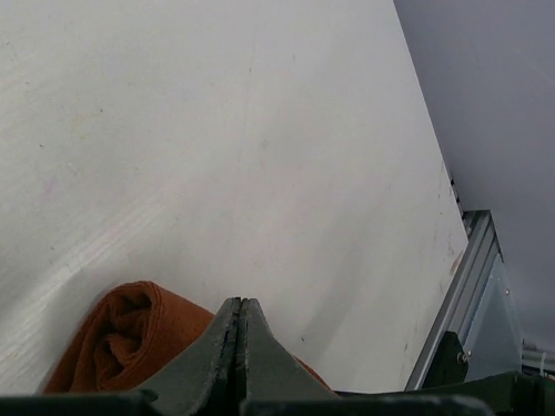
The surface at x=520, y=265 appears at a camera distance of 25in.
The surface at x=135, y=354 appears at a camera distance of 7in.
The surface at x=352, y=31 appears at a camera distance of 15in.
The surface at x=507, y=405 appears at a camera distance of 7in.
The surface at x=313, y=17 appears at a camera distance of 14in.
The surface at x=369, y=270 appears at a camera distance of 15in.
